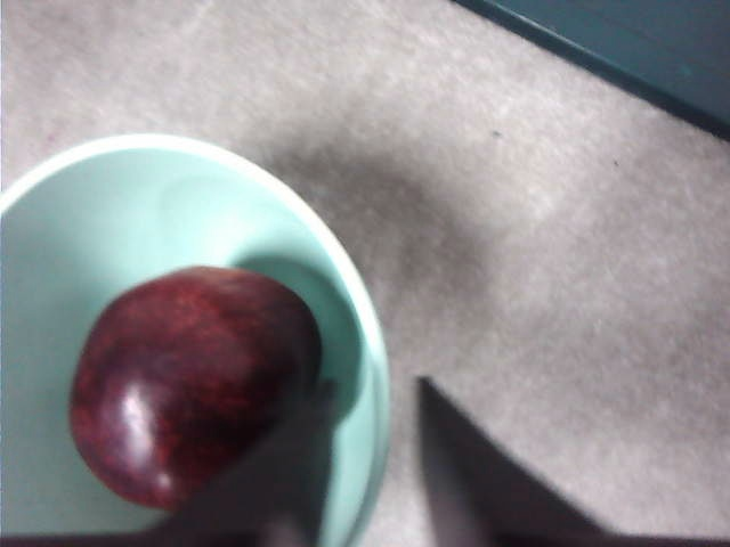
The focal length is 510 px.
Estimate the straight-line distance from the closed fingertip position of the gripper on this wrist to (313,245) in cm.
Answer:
4.6

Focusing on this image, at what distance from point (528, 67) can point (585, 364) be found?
8.8cm

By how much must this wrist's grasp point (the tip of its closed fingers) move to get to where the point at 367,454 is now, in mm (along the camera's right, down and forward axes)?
(-2, 14, 0)

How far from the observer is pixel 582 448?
0.146 meters

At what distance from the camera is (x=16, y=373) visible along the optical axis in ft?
0.494

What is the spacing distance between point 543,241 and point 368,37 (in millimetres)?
84

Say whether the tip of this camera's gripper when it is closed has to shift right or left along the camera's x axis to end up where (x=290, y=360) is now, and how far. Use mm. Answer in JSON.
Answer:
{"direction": "left", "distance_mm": 22}

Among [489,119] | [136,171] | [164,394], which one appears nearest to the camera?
[164,394]

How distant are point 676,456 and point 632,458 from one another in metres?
0.011

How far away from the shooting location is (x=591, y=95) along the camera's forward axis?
0.148 metres

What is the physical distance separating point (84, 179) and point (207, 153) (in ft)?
0.122

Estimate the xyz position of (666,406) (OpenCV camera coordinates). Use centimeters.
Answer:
(8.0, 3.7, 14.1)

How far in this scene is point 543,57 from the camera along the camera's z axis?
0.497ft

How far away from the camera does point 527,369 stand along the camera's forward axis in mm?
150

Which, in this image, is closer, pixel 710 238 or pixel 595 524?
pixel 595 524

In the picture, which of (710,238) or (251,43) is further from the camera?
(251,43)

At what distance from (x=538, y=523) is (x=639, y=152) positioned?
0.376ft

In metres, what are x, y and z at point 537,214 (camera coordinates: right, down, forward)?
(0.048, -0.017, 0.150)

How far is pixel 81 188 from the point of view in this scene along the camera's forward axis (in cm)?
13.5

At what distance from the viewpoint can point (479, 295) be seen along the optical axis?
0.504 ft

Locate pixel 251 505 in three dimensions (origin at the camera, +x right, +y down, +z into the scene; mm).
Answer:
(-17, 33, 73)

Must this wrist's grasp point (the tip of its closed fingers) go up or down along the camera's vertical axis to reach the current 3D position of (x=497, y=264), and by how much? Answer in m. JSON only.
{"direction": "up", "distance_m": 0.032}

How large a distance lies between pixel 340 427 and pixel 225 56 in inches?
5.06

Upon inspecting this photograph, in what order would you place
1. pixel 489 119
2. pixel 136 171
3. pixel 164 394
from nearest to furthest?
1. pixel 164 394
2. pixel 136 171
3. pixel 489 119

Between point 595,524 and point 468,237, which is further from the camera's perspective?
point 468,237

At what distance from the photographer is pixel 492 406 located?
5.97 inches

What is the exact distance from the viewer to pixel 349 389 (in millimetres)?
147
